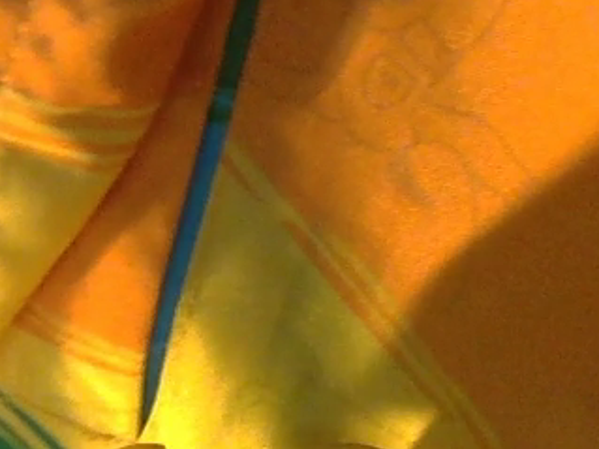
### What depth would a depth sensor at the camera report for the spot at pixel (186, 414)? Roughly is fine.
It's 4 inches away.

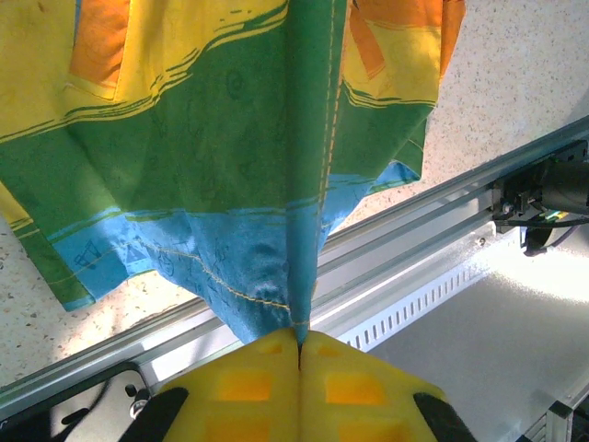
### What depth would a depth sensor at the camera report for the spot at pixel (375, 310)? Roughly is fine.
It's 14 inches away.

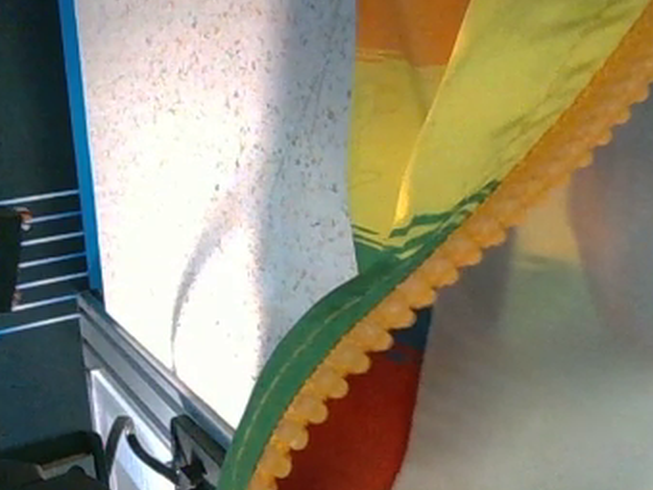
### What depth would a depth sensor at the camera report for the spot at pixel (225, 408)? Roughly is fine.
It's 16 inches away.

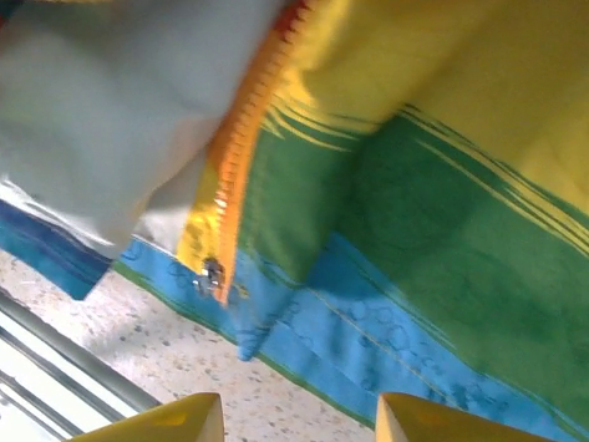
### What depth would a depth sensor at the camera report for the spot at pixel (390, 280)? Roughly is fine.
It's 7 inches away.

